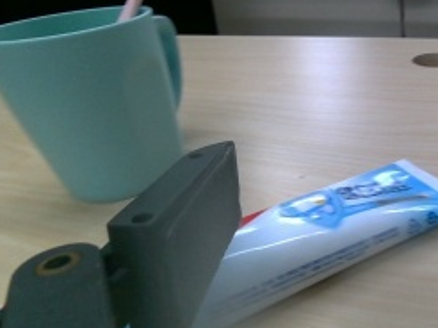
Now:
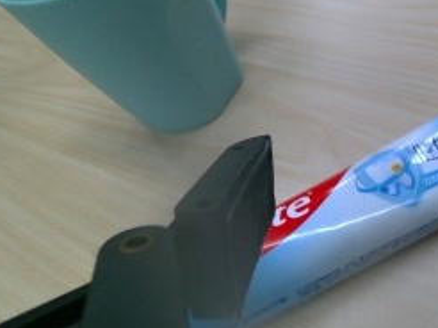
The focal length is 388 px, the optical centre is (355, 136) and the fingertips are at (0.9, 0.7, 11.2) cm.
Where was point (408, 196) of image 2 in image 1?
[329, 220]
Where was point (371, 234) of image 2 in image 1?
[292, 252]
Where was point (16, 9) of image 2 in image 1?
out of view
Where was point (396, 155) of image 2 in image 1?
[320, 194]
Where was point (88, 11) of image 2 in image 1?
[51, 58]
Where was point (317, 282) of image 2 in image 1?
[231, 301]
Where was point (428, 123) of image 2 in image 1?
[351, 177]
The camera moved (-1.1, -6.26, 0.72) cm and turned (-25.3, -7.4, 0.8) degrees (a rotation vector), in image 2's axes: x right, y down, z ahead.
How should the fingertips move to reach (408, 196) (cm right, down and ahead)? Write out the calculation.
In image 1: (329, 220)
Lens distortion: small
With the camera's turn undone = (329, 220) rotated by (25.3, 7.4, -0.8) degrees = (380, 46)
Shift in y = 46 - 196 = -150 px
Pixels from centre = 46 - 136 = -90 px
Depth = (focal length × move down - pixels from centre × move ahead) / shift = (388 × (-6.26) - (-90) × 0.72) / (-150) = (-2428.88 - (-64.8)) / (-150) = -2364.08 / (-150) = 15.8 cm
Right of the camera = (x - centre x) × depth / focal length = (408 - 355) × 15.8 / 388 = 2.2 cm
Down from the camera = (y - centre y) × depth / focal length = (196 - 136) × 15.8 / 388 = 2.4 cm
From the fingertips = (right, down, depth) - fingertips = (2.2, 2.4, 15.8) - (0.9, 0.7, 11.2) = (1.3, 1.7, 4.6) cm
Between the fingers? no
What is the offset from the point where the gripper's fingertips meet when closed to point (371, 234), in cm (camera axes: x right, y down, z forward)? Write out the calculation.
In image 1: (292, 252)
Lens distortion: small
With the camera's turn undone = (292, 252) rotated by (25.3, 7.4, -0.8) degrees = (345, 77)
Shift in y = 77 - 234 = -157 px
Pixels from centre = 77 - 136 = -59 px
Depth = (focal length × move down - pixels from centre × move ahead) / shift = (388 × (-6.26) - (-59) × 0.72) / (-157) = (-2428.88 - (-42.48)) / (-157) = -2386.4 / (-157) = 15.2 cm
Right of the camera = (x - centre x) × depth / focal length = (371 - 355) × 15.2 / 388 = 0.6 cm
Down from the camera = (y - centre y) × depth / focal length = (234 - 136) × 15.2 / 388 = 3.8 cm
From the fingertips = (right, down, depth) - fingertips = (0.6, 3.8, 15.2) - (0.9, 0.7, 11.2) = (-0.3, 3.1, 4.0) cm
Between the fingers? no
